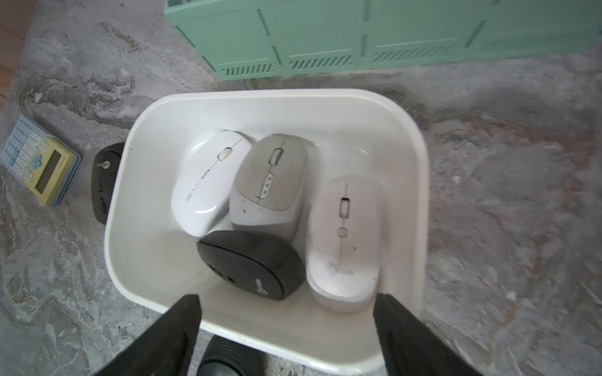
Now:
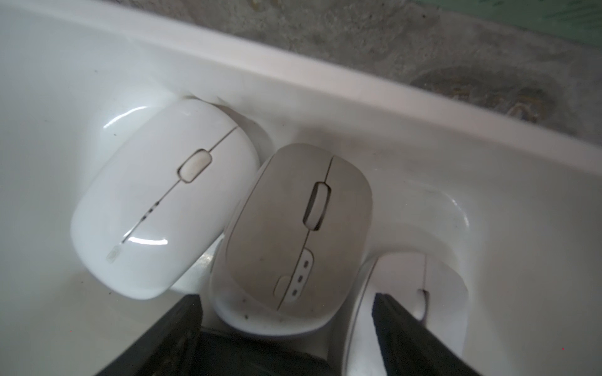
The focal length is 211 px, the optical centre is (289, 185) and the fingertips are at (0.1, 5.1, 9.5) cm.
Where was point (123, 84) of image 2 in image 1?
[199, 130]
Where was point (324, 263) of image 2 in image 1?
[279, 179]
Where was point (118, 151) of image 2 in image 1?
[193, 156]
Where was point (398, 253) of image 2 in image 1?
[332, 183]
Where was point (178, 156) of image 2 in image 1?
[218, 150]
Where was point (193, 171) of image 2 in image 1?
[224, 155]
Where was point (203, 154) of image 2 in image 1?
[228, 149]
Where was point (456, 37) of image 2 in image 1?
[342, 80]
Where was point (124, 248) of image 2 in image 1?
[193, 193]
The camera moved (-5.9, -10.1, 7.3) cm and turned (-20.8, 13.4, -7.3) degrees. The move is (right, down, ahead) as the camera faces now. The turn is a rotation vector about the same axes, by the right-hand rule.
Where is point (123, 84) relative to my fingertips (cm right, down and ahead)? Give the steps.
Match in image 1: (199, 130)
Lens distortion: small
Corrected for the turn = (199, 130) rotated by (20.8, -13.4, 7.3) degrees = (120, -5)
Parallax in y = -5 - 84 = -89 px
Pixels from centre = -5 - 185 = -190 px
Depth = (focal length × move down - pixels from centre × move ahead) / parallax = (211 × (-10.1) - (-190) × 7.3) / (-89) = (-2131.1 - (-1387)) / (-89) = -744.1 / (-89) = 8.4 cm
Right of the camera ≈ -6.6 cm
Down from the camera ≈ -3.7 cm
From the fingertips = (right, down, depth) - fingertips = (-6.6, -3.7, 8.4) - (0.1, 5.1, 9.5) = (-6.7, -8.8, -1.1) cm
If I closed now, would that point be between the fingertips? no
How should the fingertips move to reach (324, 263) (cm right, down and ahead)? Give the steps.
Match in image 1: (279, 179)
Lens distortion: small
Corrected for the turn = (279, 179) rotated by (20.8, -13.4, 7.3) degrees = (231, 91)
Parallax in y = 91 - 263 = -172 px
Pixels from centre = 91 - 185 = -94 px
Depth = (focal length × move down - pixels from centre × move ahead) / parallax = (211 × (-10.1) - (-94) × 7.3) / (-172) = (-2131.1 - (-686.2)) / (-172) = -1444.9 / (-172) = 8.4 cm
Right of the camera ≈ 1.4 cm
Down from the camera ≈ 2.9 cm
From the fingertips = (right, down, depth) - fingertips = (1.4, 2.9, 8.4) - (0.1, 5.1, 9.5) = (1.3, -2.2, -1.1) cm
If I closed now, would that point be between the fingertips? no
